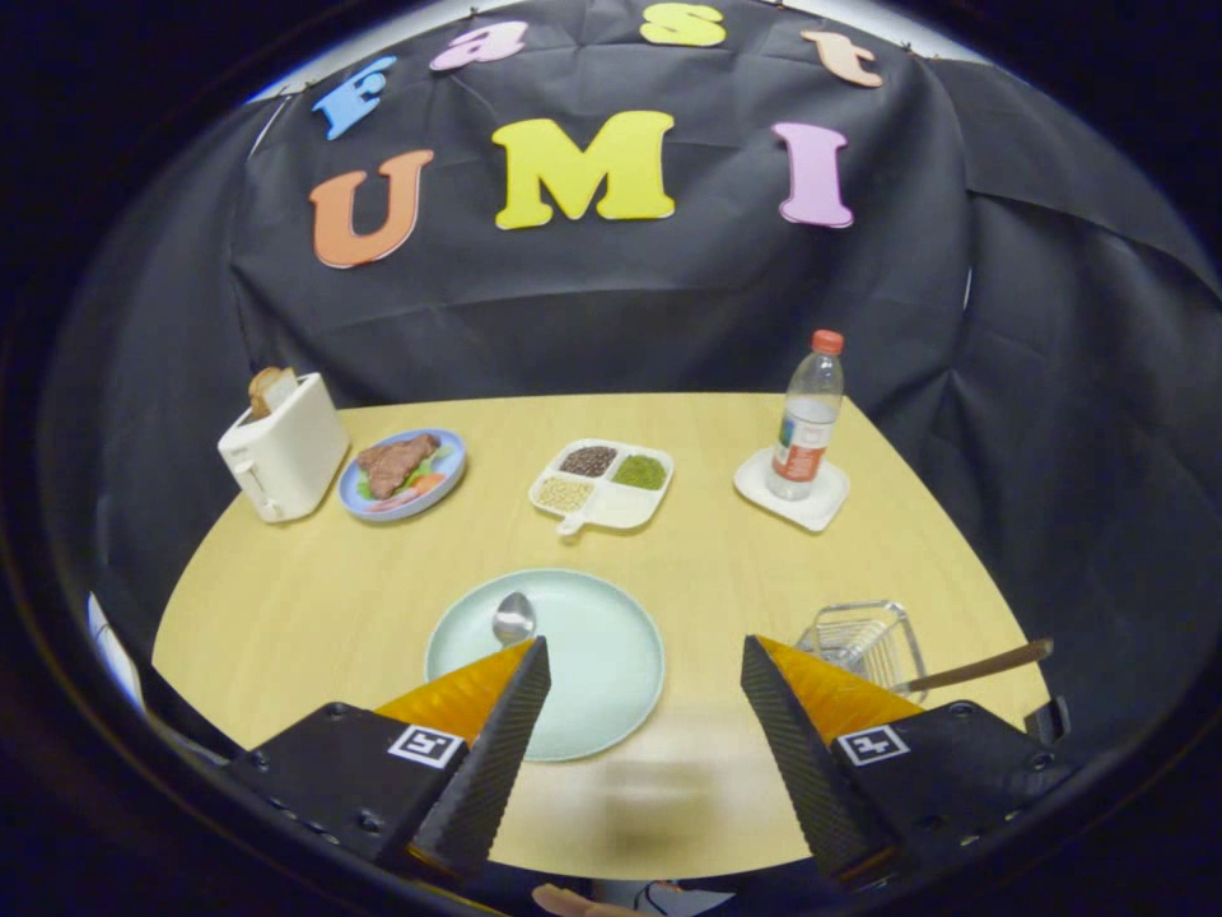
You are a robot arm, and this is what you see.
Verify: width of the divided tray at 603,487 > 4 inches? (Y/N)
Y
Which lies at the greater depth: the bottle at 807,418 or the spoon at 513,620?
the bottle
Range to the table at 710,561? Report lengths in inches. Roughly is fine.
17 inches
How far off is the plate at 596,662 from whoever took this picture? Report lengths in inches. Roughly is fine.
12 inches
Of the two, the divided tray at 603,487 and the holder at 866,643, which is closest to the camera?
the holder
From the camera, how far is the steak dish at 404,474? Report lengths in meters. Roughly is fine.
0.49 meters
